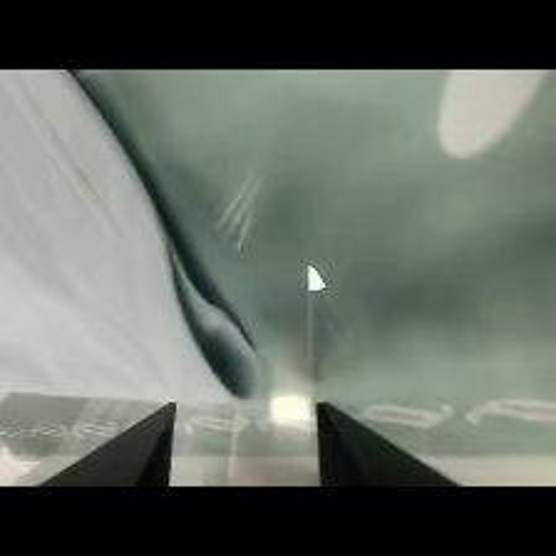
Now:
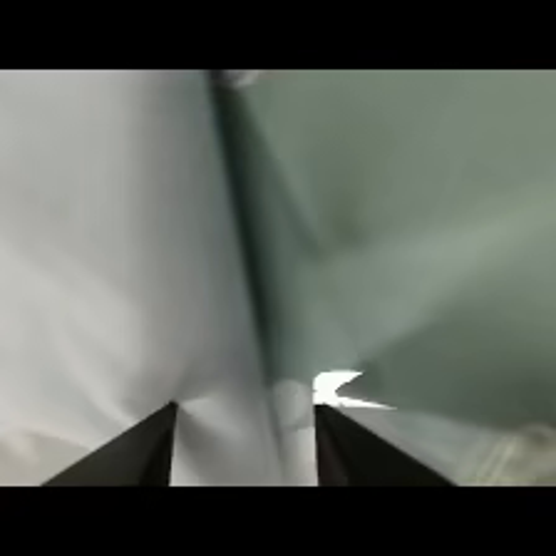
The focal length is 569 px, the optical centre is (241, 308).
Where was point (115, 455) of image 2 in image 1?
on the gripper
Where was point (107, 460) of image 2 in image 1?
on the gripper
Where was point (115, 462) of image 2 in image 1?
on the gripper
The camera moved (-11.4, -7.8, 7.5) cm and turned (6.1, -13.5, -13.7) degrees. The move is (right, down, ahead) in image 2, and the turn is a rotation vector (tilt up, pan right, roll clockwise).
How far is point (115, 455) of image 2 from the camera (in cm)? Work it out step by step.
Match in image 1: it moves with the camera, so can't triangulate
Depth by eye ≈ 14.6 cm
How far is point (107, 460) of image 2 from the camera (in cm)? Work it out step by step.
Match in image 1: it moves with the camera, so can't triangulate
Depth by eye ≈ 14.3 cm
